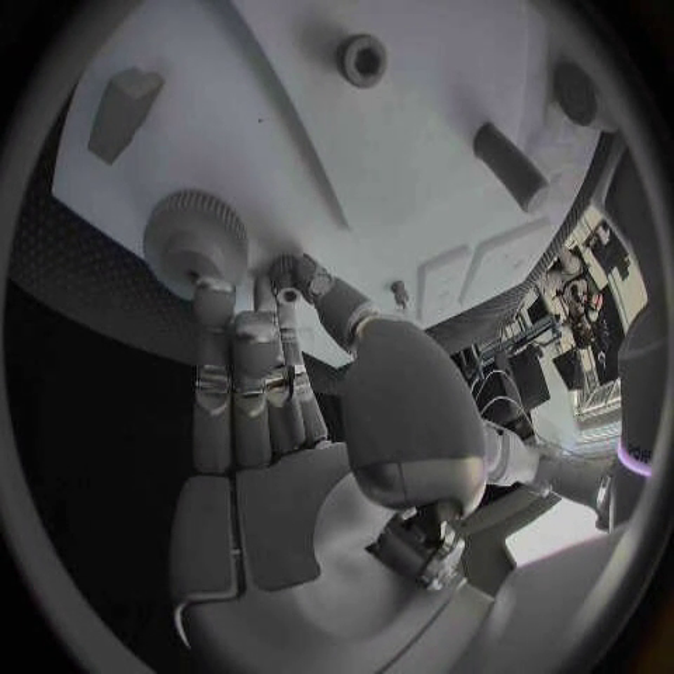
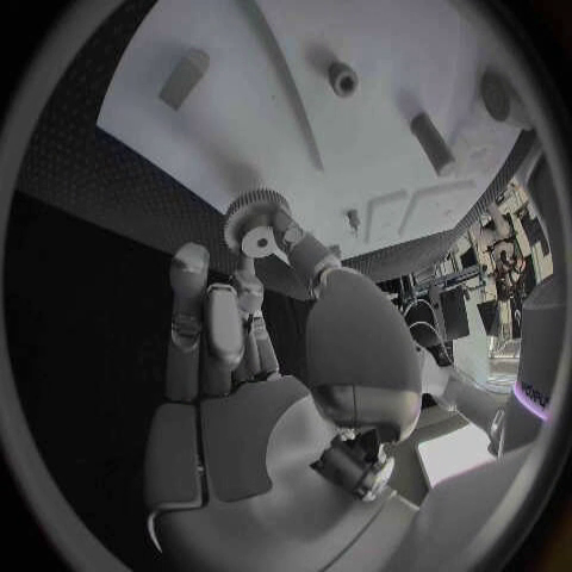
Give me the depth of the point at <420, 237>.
10.4 inches.
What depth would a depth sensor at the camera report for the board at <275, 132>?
3.7 inches.
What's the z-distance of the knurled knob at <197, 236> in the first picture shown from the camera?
2.8 inches.
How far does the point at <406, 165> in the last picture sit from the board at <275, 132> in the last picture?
5.0 inches.
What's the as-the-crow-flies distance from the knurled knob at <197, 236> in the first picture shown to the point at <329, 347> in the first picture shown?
8.3 inches.
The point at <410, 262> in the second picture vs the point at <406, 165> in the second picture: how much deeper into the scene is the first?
12.4 inches.
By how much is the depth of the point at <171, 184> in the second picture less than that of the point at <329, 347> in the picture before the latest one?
5.9 inches.
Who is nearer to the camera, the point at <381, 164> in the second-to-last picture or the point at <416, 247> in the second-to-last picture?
The point at <381, 164> in the second-to-last picture.
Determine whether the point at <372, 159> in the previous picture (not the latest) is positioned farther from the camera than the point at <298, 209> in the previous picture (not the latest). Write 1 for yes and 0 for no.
0
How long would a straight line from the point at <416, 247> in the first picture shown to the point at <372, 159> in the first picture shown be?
3.3 inches.
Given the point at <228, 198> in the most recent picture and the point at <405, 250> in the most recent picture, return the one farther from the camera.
The point at <405, 250> in the most recent picture.
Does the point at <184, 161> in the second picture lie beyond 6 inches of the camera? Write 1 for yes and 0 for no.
0
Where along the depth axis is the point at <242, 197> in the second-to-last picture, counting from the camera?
3.1 inches.
